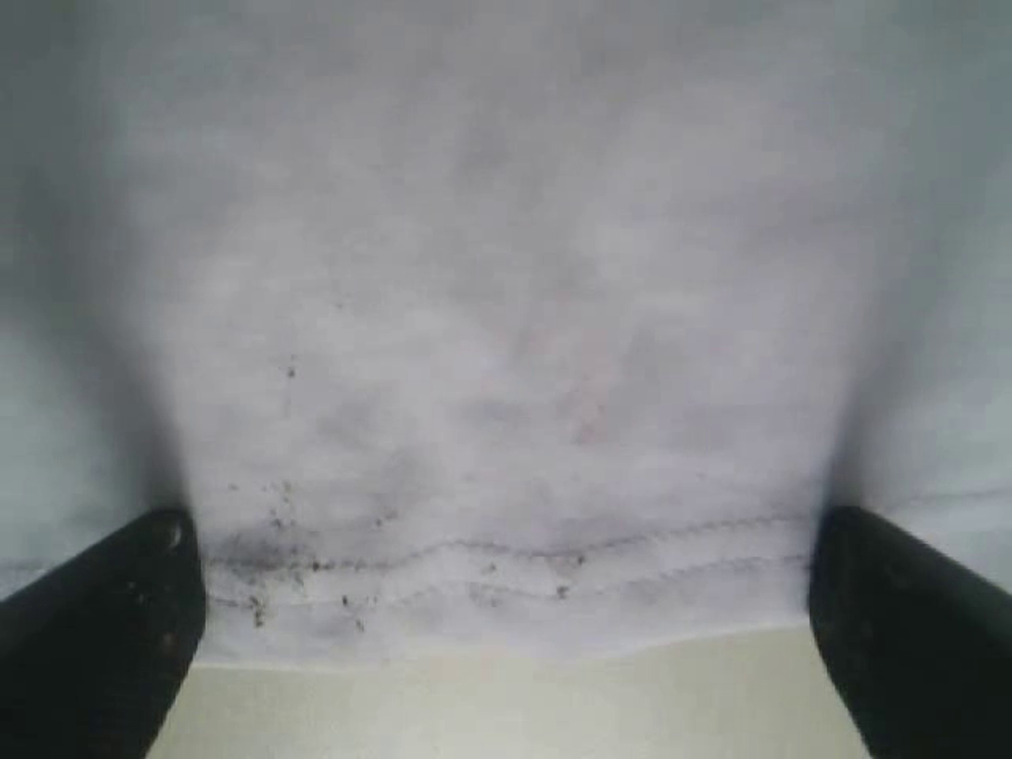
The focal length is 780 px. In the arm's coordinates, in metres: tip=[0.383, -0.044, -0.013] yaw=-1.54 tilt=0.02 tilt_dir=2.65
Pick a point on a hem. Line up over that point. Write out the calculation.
Hem: pixel (506, 571)
Going straight down, the gripper lands at: (514, 570)
Gap right in the image ≈ -0.001 m
Gap up in the image ≈ 0.000 m
Image right, in the arm's axes = (cos(yaw), sin(yaw)) = (cos(-1.54), sin(-1.54)) = (0.031, -1.000)
Image up, in the arm's axes = (-sin(yaw), cos(yaw)) = (1.000, 0.031)
Move = gap right × image right + gap up × image up = -0.001 × (0.031, -1.000) + 0.000 × (1.000, 0.031) = (0.000, 0.001) m
Goal = tip + move = (0.383, -0.044) + (0.000, 0.001) = (0.383, -0.043) m
Distance to move = √(0.000² + 0.001²) = 0.001 m
Lined up already (within 0.02 m)? 0.001 < 0.02, so yes
